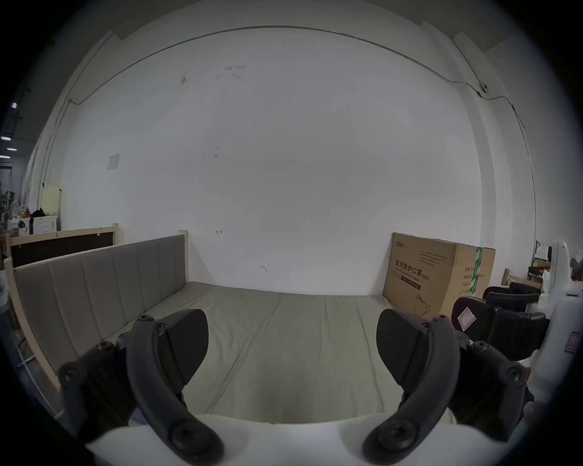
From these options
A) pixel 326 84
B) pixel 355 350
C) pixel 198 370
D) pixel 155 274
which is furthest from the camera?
pixel 326 84

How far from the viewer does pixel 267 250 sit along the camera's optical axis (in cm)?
113.4

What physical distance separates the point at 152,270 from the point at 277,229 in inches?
31.52

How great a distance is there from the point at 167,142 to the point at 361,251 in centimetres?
174.8

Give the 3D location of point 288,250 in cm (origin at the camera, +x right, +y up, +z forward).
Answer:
(-1.8, -10.8, 113.6)

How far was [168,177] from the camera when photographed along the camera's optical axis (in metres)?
1.069

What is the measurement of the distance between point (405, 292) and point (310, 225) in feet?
2.543

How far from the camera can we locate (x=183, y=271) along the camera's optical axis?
103.3cm

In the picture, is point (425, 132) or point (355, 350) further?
point (425, 132)

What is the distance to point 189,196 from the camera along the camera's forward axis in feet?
3.570

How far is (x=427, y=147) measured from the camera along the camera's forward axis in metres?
1.068

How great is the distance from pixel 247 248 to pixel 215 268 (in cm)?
28.9

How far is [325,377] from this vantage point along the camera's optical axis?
0.439 meters

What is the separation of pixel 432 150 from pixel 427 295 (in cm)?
123.5

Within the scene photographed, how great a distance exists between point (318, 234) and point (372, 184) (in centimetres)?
53.4

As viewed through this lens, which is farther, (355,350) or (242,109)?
(242,109)

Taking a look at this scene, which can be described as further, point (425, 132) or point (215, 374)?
point (425, 132)

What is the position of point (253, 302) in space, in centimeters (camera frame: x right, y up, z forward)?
(-22.4, -40.9, 95.7)

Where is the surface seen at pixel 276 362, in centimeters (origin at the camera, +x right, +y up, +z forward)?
(-5.3, -46.2, 50.6)

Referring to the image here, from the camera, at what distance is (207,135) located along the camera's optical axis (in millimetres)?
1051

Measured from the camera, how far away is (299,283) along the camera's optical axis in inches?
45.56

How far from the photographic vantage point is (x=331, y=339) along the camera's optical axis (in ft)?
2.182

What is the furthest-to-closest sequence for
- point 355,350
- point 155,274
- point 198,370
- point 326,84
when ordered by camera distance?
point 326,84, point 155,274, point 355,350, point 198,370
